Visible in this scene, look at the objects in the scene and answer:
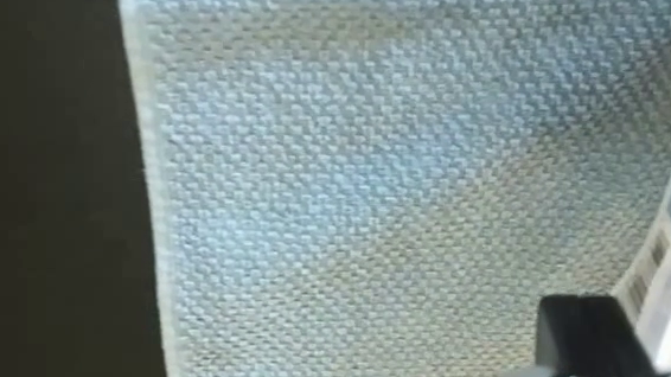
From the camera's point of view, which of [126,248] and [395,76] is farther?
[126,248]

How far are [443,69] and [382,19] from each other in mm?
26

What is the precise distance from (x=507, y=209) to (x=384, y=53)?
73 mm

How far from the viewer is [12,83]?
0.931 ft

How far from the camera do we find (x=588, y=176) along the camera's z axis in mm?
302

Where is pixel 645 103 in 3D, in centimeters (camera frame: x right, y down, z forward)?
(10.5, -2.9, 28.8)

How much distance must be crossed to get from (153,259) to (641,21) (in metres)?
0.184

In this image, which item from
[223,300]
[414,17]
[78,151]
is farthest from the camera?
[223,300]

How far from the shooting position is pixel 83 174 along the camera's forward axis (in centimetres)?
30.0

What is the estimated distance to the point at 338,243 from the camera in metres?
0.308

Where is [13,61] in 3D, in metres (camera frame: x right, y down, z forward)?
(-0.096, -0.037, 0.280)

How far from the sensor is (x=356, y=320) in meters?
0.331

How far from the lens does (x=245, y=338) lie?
333 mm

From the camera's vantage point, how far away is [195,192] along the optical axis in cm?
30.3

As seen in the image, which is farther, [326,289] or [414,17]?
[326,289]

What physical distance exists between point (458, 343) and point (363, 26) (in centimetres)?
13.3

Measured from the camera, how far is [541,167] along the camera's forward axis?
300 millimetres

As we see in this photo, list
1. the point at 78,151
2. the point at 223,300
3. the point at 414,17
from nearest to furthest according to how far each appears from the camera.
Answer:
the point at 414,17
the point at 78,151
the point at 223,300

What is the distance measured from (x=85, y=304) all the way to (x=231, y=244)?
0.199ft

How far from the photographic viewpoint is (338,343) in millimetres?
337

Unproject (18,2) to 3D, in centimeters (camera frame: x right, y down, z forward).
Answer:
(-9.1, -5.3, 27.2)

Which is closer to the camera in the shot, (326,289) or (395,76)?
(395,76)

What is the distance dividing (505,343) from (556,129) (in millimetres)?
94
